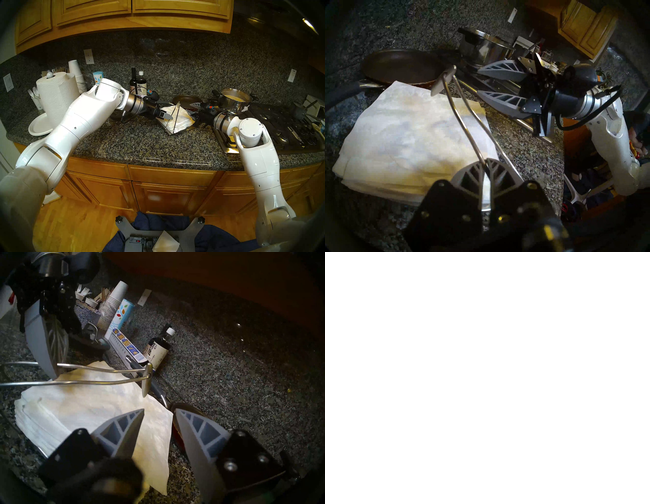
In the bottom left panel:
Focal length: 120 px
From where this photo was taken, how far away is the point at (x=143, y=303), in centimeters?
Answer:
About 73.6 centimeters from the camera.
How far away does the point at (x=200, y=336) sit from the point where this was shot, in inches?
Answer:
Roughly 19.4 inches.
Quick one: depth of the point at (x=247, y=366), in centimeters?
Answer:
Looks like 37.8 centimeters.
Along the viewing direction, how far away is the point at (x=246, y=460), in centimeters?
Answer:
The depth is 5.2 centimeters.
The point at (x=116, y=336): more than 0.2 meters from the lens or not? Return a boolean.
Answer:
True
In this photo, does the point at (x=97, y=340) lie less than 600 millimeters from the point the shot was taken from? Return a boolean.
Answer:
True
